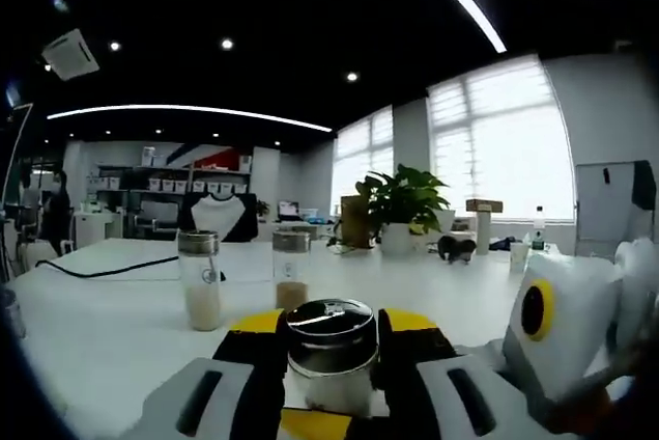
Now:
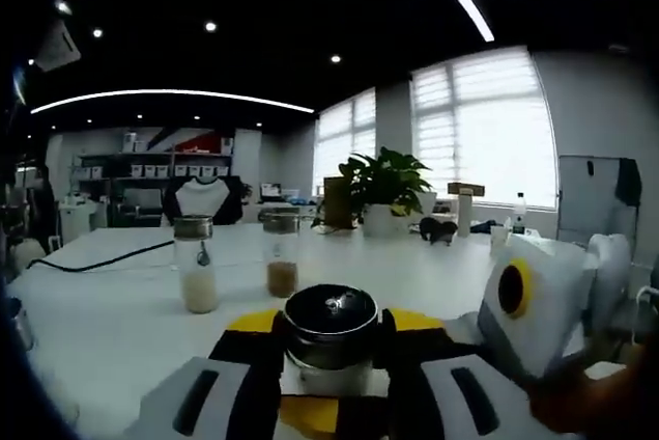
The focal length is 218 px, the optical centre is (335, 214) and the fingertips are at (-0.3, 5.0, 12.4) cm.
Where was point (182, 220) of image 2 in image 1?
[186, 235]
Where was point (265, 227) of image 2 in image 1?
[274, 246]
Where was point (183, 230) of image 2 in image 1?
[188, 246]
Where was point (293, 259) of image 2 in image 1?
[304, 280]
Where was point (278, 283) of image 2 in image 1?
[286, 303]
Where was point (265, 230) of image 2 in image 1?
[274, 249]
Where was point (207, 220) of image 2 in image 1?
[213, 236]
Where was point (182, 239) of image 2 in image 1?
[187, 254]
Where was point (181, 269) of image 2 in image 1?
[186, 284]
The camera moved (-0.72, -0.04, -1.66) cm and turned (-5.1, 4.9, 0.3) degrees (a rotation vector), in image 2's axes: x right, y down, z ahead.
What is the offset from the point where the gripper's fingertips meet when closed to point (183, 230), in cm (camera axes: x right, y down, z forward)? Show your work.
In image 1: (188, 246)
Lens distortion: large, but it mostly cancels out here
Corrected for the turn = (188, 246) rotated by (5.1, -4.9, -0.3) degrees = (161, 229)
Shift in x = 161 − 183 = -22 px
Pixels from centre = 161 − 335 = -174 px
Depth = (focal length × move right − pixels from centre × move ahead) / shift = (218 × (-0.72) − (-174) × (-1.66)) / (-22) = (-156.96 − 288.84) / (-22) = -445.8 / (-22) = 20.3 cm
Right of the camera ≈ -17.2 cm
Down from the camera ≈ 1.8 cm
From the fingertips = (right, down, depth) − fingertips = (-17.2, 1.8, 20.3) − (-0.3, 5.0, 12.4) = (-16.9, -3.2, 7.9) cm
Between the fingers? no
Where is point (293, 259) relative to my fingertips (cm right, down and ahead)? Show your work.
In image 1: (304, 280)
Lens distortion: small
Corrected for the turn = (304, 280) rotated by (5.1, -4.9, -0.3) degrees = (286, 260)
Shift in x = 286 − 293 = -7 px, too small to triangulate
Estimated depth ≈ 31.3 cm
Right of the camera ≈ -6.2 cm
Down from the camera ≈ 6.6 cm
From the fingertips = (right, down, depth) − fingertips = (-6.2, 6.6, 31.3) − (-0.3, 5.0, 12.4) = (-5.9, 1.6, 18.9) cm
Between the fingers? no
